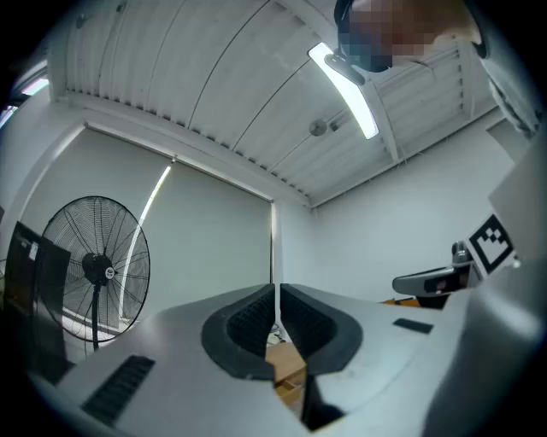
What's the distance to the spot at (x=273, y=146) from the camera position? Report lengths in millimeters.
1813 mm
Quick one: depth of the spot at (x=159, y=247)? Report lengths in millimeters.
1045 mm
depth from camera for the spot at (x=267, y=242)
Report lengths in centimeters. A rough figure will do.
206 cm
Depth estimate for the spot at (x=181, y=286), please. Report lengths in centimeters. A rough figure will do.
106 cm
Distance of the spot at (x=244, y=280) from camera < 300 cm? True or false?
true
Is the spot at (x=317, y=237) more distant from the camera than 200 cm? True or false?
true
